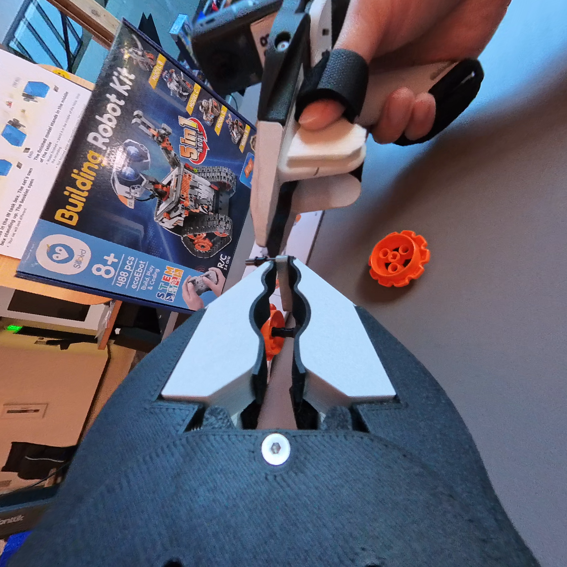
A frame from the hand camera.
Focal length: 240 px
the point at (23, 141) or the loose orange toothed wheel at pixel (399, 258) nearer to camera The loose orange toothed wheel at pixel (399, 258)
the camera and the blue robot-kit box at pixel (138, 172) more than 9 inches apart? Yes
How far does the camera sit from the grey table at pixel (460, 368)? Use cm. 13 centimeters
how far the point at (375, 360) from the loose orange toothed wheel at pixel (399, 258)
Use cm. 11 centimeters
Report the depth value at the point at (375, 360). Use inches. 3 inches
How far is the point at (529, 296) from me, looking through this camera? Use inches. 4 inches
